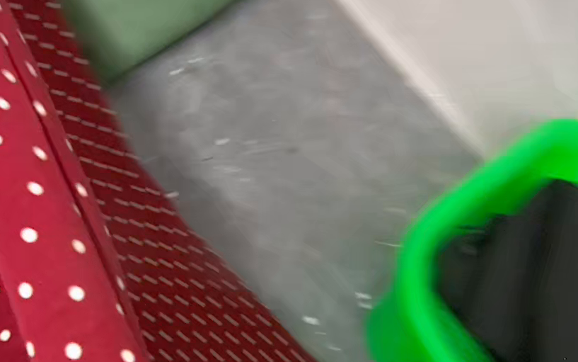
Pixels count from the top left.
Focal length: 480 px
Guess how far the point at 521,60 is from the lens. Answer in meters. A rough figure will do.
0.51
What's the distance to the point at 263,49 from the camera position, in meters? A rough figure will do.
0.47
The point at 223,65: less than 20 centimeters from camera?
no
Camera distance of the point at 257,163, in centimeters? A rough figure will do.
41
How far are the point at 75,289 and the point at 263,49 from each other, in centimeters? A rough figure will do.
38
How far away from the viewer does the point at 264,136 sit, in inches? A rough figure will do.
17
